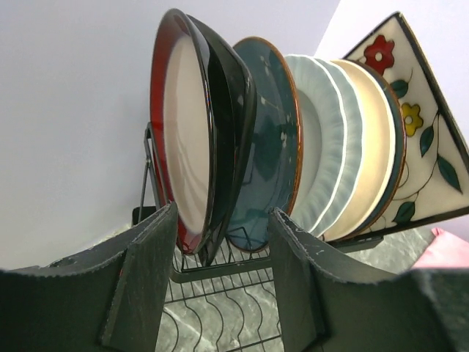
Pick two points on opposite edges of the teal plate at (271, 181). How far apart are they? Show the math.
True size: about 17.9 cm
Edges: (262, 248), (270, 43)
Size in pixels = sqrt((270 - 262)^2 + (248 - 43)^2) = 205 px
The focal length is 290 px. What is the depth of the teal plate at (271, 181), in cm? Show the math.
Depth = focal length * true size / size in pixels = 290 * 17.9 / 205 = 25.3 cm
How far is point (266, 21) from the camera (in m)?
0.541
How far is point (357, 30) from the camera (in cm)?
71.9
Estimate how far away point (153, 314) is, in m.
0.109
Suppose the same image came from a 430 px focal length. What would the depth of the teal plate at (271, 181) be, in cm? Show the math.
Depth = focal length * true size / size in pixels = 430 * 17.9 / 205 = 37.5 cm
